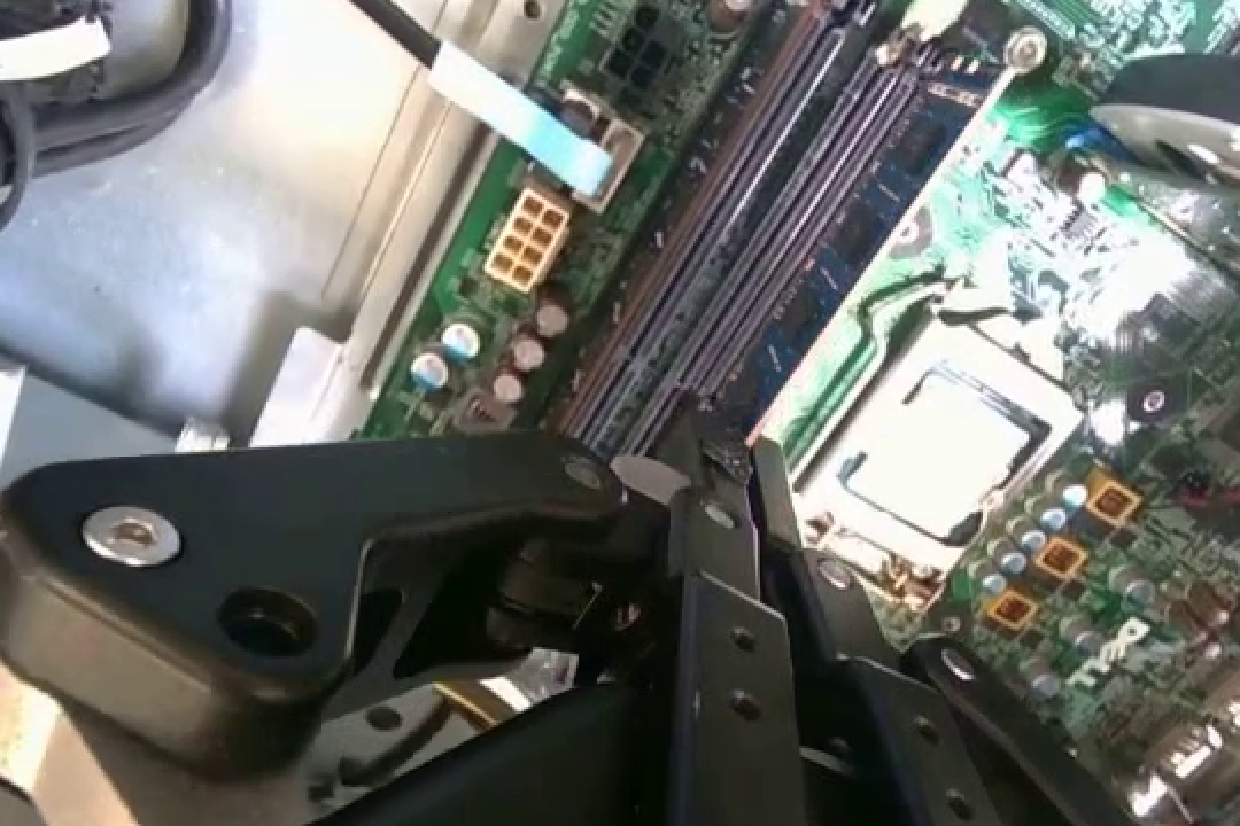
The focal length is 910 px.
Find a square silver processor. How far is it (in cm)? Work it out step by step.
Position in the image: (961, 421)
Endpoints: (856, 536), (1018, 358)
Size in pixels = √((1018 - 856)² + (536 - 358)²) = 241 px
Physical size ≈ 5.6 cm
Depth = focal length · physical size / size in pixels = 910 · 5.6 / 241 = 21.1 cm
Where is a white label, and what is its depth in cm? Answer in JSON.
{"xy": [42, 53], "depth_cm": 14.5}
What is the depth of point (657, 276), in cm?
18.2
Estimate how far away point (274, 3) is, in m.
0.179
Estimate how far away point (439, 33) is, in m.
0.183
